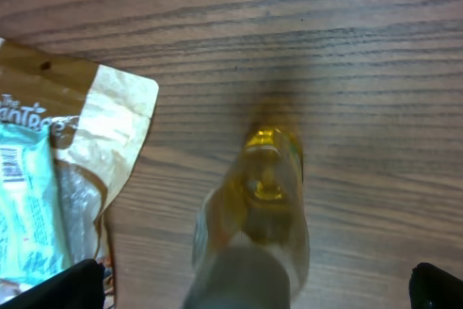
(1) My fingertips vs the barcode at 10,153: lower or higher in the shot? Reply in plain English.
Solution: The fingertips are lower in the shot.
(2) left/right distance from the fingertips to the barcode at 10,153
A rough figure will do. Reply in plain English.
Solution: That's 16 cm left.
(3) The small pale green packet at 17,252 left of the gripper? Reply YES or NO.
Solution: YES
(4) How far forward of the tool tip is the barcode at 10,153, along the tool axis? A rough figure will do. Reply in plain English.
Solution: Something like 11 cm.
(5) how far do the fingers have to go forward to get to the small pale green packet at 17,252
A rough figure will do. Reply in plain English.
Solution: Looks like 10 cm.
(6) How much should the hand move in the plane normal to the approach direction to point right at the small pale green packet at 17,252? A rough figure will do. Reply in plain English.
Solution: Move 18 cm left and 8 cm down.
